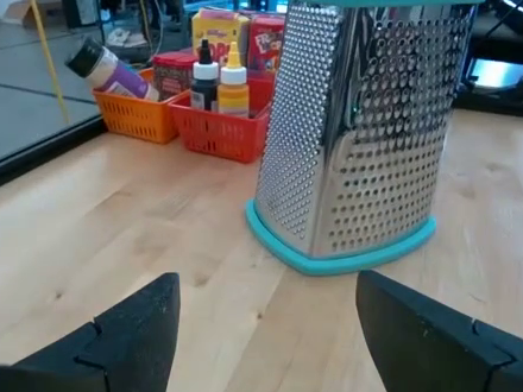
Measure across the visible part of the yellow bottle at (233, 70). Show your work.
Real size ≈ 7.5 cm
Edges: (233, 42), (233, 114)
Size in the image = 114 − 42 = 72 px
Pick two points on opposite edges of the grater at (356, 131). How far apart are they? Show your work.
Real size ≈ 12.9 cm
Edges: (271, 116), (443, 148)
Size in the image = √((443 − 271)² + (148 − 116)²) = 175 px
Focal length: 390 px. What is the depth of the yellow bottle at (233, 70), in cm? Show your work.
Distance from the camera = focal length × real size / size in the image = 390 × 7.5 / 72 = 40.6 cm
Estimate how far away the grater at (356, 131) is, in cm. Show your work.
Distance from the camera = focal length × real size / size in the image = 390 × 12.9 / 175 = 28.7 cm
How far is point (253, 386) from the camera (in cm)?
21.0
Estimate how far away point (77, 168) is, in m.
0.424
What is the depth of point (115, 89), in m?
0.460
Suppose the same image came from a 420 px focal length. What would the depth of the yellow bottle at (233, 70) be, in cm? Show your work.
Distance from the camera = focal length × real size / size in the image = 420 × 7.5 / 72 = 43.8 cm
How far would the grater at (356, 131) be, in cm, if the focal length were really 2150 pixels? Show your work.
Distance from the camera = focal length × real size / size in the image = 2150 × 12.9 / 175 = 158.5 cm
